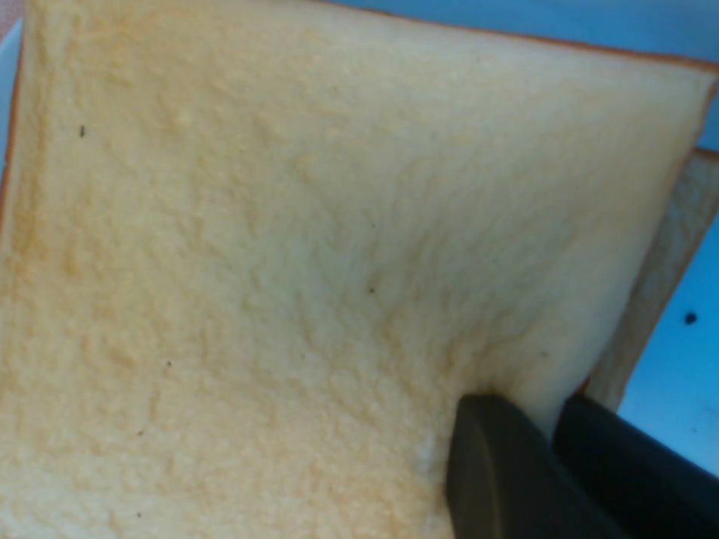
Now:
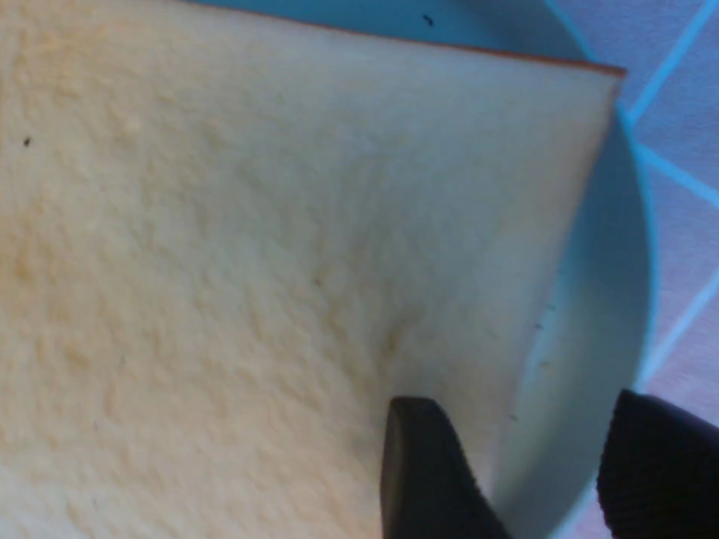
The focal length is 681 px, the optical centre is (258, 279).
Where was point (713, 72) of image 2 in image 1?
out of view
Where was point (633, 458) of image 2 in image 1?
on the gripper
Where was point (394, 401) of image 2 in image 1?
on the gripper
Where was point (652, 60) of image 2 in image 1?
out of view
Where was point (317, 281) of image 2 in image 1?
moved
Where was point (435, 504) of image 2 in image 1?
on the gripper
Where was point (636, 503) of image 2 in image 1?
on the gripper
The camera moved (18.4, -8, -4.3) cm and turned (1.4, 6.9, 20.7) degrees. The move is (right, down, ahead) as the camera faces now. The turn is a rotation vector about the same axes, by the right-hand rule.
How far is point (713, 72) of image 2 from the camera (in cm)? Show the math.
In image 1: out of view, so can't triangulate
Depth ≈ 16.7 cm
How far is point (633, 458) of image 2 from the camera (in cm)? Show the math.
In image 1: it moves with the camera, so can't triangulate
Depth ≈ 10.5 cm
